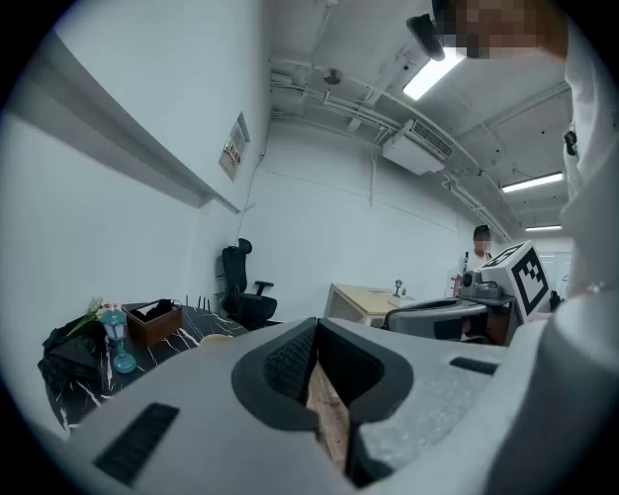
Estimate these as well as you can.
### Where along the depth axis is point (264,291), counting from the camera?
1.93 meters

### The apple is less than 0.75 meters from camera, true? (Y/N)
not in the image

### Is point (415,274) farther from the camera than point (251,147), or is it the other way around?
point (415,274)

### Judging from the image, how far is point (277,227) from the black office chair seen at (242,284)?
0.84 meters

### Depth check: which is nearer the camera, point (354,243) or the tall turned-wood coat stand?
not in this picture

